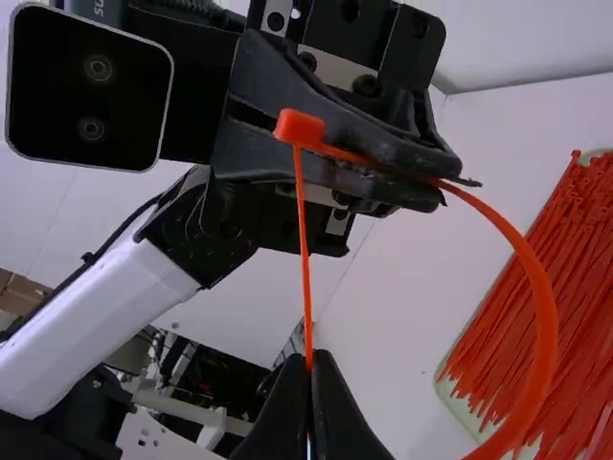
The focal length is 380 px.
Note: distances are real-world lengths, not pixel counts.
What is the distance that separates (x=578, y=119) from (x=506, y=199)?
0.458 feet

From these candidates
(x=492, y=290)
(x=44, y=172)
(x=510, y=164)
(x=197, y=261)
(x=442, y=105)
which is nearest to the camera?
(x=197, y=261)

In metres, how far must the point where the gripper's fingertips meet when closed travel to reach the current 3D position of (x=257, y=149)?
0.064

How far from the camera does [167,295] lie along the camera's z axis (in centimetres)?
24.4

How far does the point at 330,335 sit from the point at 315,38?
0.746 meters

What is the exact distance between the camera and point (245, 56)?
0.384 feet

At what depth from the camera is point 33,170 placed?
702 mm

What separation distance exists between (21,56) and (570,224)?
523mm

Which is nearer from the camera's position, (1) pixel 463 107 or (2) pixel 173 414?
(1) pixel 463 107

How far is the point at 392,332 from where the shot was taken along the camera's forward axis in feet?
2.135

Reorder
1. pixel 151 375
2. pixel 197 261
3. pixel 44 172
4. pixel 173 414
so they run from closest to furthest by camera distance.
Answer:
pixel 197 261
pixel 44 172
pixel 173 414
pixel 151 375

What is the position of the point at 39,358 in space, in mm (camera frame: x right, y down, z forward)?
(-185, 86, 257)

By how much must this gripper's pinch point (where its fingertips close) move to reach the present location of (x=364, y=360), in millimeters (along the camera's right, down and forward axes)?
(102, 195, 586)

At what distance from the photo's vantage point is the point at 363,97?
133mm

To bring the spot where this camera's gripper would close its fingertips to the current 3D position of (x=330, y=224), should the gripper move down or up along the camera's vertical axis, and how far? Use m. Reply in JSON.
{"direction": "up", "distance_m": 0.039}

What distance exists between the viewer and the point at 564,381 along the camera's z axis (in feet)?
1.235

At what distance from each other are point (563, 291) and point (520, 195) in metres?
0.172

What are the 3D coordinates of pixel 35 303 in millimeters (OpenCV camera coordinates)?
(-1949, 494, 2664)

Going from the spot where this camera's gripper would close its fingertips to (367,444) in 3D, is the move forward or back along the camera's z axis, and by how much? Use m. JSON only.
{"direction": "back", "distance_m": 0.040}

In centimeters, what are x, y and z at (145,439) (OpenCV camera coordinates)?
(-15.0, 18.9, 34.3)

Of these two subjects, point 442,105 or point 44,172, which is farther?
point 442,105

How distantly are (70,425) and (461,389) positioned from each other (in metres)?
0.431

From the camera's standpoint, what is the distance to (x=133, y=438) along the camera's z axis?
13.23 inches

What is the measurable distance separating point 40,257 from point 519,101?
0.943 m

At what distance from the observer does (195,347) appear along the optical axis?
5.748ft

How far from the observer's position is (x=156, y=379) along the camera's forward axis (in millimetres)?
1772
